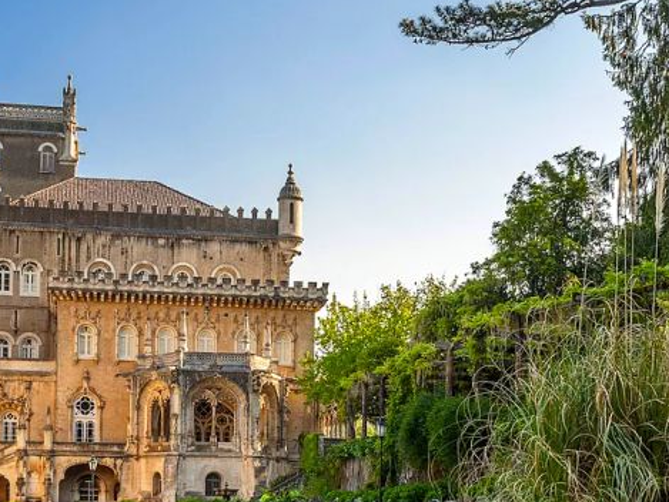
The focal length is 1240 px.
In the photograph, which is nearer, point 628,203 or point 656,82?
point 628,203

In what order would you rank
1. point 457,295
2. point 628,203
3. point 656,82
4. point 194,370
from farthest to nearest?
point 194,370 > point 457,295 > point 656,82 > point 628,203

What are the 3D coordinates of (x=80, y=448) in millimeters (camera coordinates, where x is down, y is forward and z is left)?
(7371, 46154, 9475)

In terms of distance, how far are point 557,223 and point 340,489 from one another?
900 centimetres

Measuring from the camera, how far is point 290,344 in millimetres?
50318

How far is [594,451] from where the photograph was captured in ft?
26.2

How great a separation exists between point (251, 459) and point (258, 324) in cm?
757

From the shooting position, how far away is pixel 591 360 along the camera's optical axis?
8325mm

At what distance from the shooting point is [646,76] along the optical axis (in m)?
25.7

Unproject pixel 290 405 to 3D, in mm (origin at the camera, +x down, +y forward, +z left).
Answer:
(6130, 49033, 1753)

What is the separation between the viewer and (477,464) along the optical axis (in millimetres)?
9793

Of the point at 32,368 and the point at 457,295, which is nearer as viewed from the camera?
the point at 457,295

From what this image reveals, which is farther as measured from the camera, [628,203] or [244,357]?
[244,357]

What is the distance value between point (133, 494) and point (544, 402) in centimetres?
3858

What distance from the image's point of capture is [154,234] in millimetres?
52386

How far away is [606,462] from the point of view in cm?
783

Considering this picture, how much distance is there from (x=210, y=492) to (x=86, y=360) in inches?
339

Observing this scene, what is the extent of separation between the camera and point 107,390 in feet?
160

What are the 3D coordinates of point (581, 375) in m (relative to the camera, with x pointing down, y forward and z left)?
(0.83, 8.24, -1.64)

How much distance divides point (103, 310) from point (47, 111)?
1499cm

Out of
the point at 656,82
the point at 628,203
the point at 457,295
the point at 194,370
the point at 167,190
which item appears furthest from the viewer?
the point at 167,190

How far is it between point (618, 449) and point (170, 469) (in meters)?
37.2

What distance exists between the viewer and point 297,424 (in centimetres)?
4901
